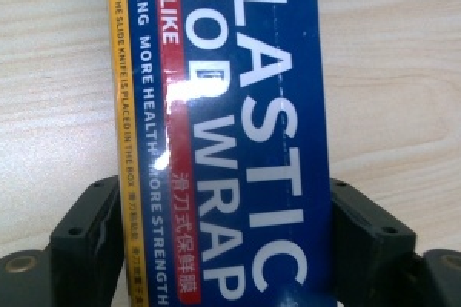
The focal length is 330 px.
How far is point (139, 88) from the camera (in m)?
0.07
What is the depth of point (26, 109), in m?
0.12
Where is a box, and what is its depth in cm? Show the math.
Location: (225, 175)
Edges: (121, 183), (327, 170)
Apparent span = √((327 - 121)² + (183 - 170)²) = 206 px
Actual span ≈ 4.8 cm
Distance = focal length × actual span / apparent span = 330 × 4.8 / 206 = 7.7 cm
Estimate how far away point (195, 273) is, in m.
0.07
